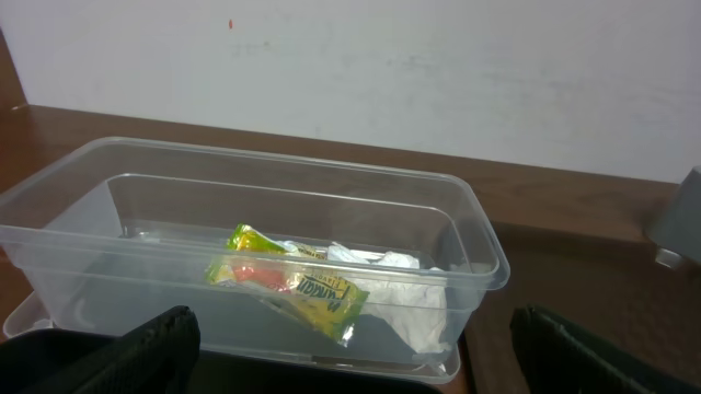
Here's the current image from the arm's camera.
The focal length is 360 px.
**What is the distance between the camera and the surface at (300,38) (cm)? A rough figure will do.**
54 cm

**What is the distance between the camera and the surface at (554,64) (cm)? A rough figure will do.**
54 cm

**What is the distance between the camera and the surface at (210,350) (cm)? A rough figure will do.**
25 cm

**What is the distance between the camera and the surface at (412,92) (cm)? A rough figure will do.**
57 cm

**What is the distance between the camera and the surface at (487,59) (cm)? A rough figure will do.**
54 cm

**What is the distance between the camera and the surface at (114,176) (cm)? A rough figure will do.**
31 cm

